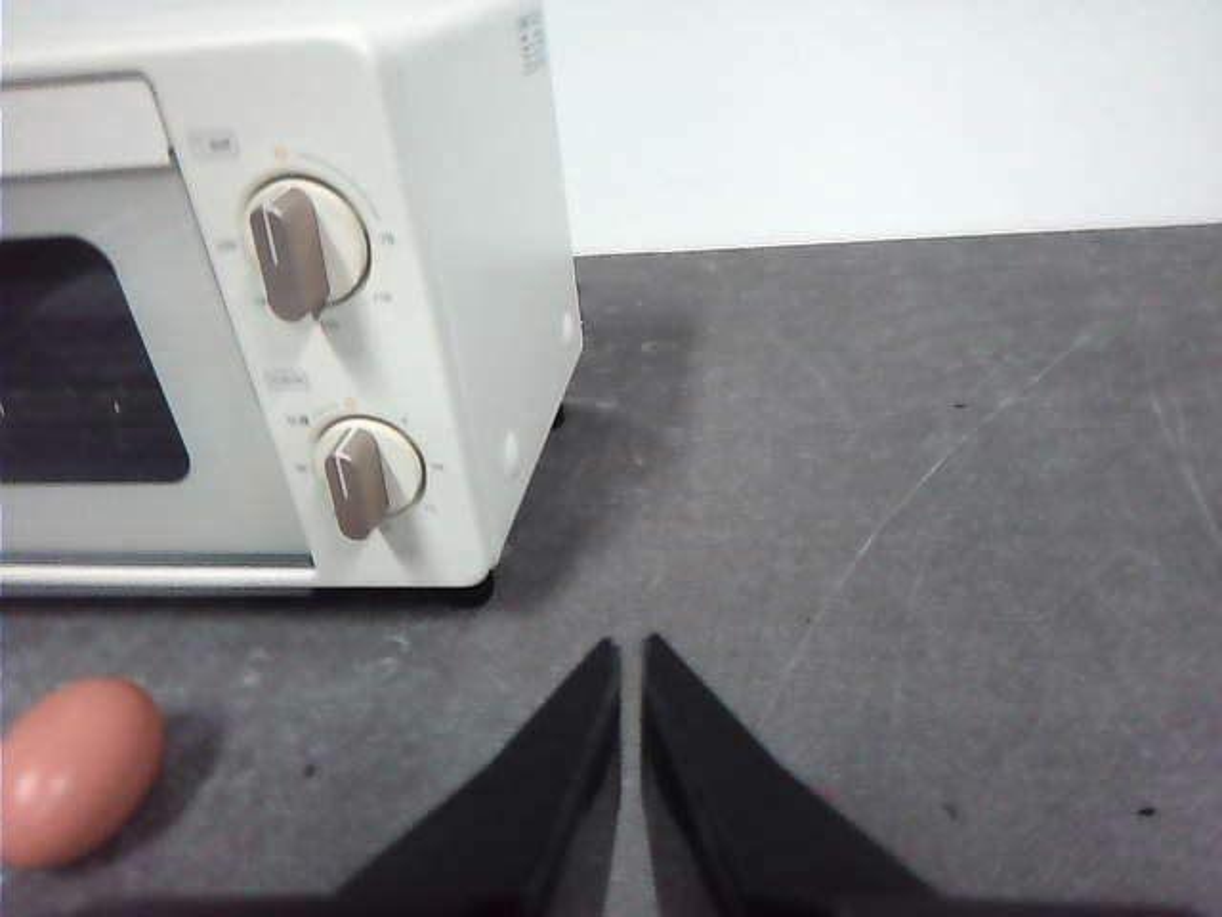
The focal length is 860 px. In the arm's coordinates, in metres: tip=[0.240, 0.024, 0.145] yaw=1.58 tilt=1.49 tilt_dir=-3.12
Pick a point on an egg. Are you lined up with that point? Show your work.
Egg: at (83, 753)
Where the gripper would land if lowered vertically: below the image
Gap right in the image ~ -0.167 m
Gap up in the image ~ 0.086 m
Image right, in the arm's axes = (cos(yaw), sin(yaw)) = (cos(1.58), sin(1.58)) = (-0.009, 1.000)
Image up, in the arm's axes = (-sin(yaw), cos(yaw)) = (-1.000, -0.009)
Move = gap right * image right + gap up * image up = -0.167 * (-0.009, 1.000) + 0.086 * (-1.000, -0.009) = (-0.084, -0.168) m
Target = tip + move = (0.240, 0.024) + (-0.084, -0.168) = (0.156, -0.144) m
Distance to move = sqrt((-0.084)**2 + (-0.168)**2) = 0.188 m
Lined up (within 0.02 m)? 0.188 >= 0.02, so no
